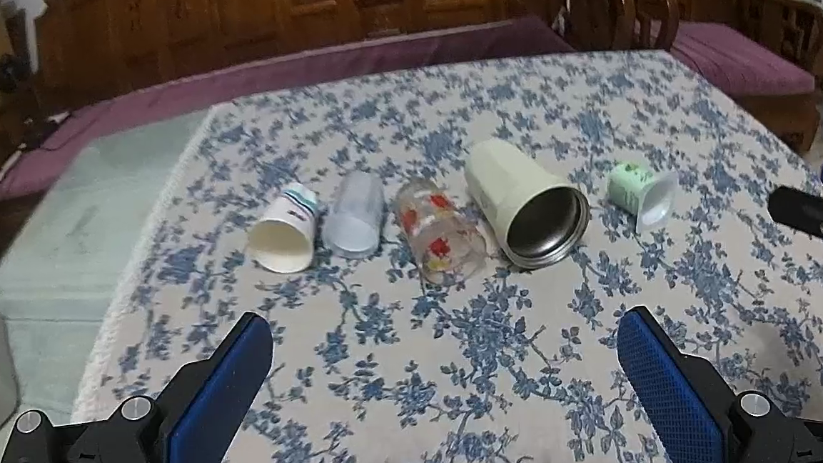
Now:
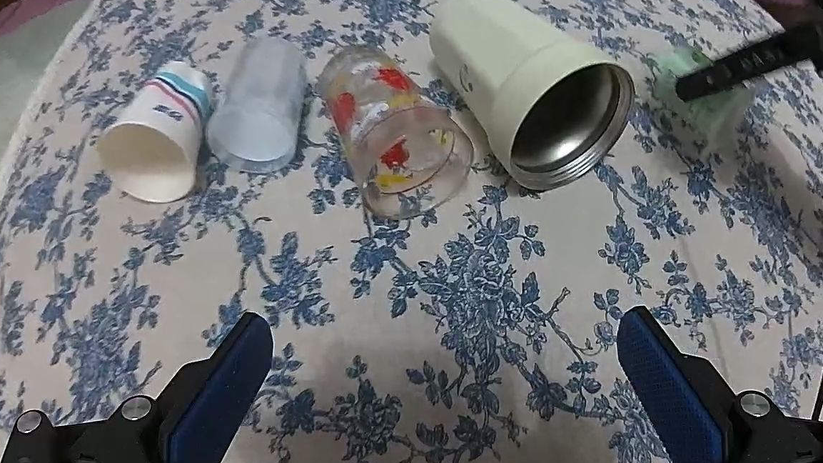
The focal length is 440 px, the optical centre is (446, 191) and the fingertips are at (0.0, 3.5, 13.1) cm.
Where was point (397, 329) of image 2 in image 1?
[437, 346]
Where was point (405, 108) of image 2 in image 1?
[446, 219]
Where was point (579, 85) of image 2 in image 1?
[553, 202]
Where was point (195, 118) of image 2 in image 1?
[313, 221]
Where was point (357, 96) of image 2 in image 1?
[417, 212]
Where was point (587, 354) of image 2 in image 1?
[553, 363]
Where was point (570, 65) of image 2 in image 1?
[537, 191]
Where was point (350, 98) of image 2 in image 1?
[413, 213]
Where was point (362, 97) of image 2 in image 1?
[420, 212]
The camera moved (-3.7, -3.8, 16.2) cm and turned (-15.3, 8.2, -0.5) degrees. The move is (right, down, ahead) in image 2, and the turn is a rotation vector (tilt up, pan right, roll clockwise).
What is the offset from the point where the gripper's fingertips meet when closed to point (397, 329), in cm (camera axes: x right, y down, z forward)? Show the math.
In image 1: (437, 346)
Lens distortion: small
Without the rotation = (437, 346) rotated by (15.3, -8.2, 0.5) degrees = (374, 223)
Parallax in y = 223 − 329 = -106 px
Pixels from centre = 223 − 191 = 32 px
Depth = (focal length × move down − pixels from centre × move ahead) / parallax = (440 × (-3.8) − 32 × 16.2) / (-106) = (-1672 − 518.4) / (-106) = -2190.4 / (-106) = 20.7 cm
Right of the camera ≈ -2.4 cm
Down from the camera ≈ 6.8 cm
From the fingertips = (right, down, depth) − fingertips = (-2.4, 6.8, 20.7) − (0.0, 3.5, 13.1) = (-2.4, 3.3, 7.6) cm
Is that point where the fingertips would close? no
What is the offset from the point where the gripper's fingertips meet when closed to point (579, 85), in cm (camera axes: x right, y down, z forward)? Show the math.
In image 1: (553, 202)
Lens distortion: small
Without the rotation = (553, 202) rotated by (15.3, -8.2, 0.5) degrees = (490, 84)
Parallax in x = 490 − 579 = -89 px
Pixels from centre = 490 − 446 = 44 px
Depth = (focal length × move right − pixels from centre × move ahead) / parallax = (440 × (-3.7) − 44 × 16.2) / (-89) = (-1628 − 712.8) / (-89) = -2340.8 / (-89) = 26.3 cm
Right of the camera ≈ 8.4 cm
Down from the camera ≈ -6.7 cm
From the fingertips = (right, down, depth) − fingertips = (8.4, -6.7, 26.3) − (0.0, 3.5, 13.1) = (8.4, -10.2, 13.2) cm
Is that point where the fingertips would close? no
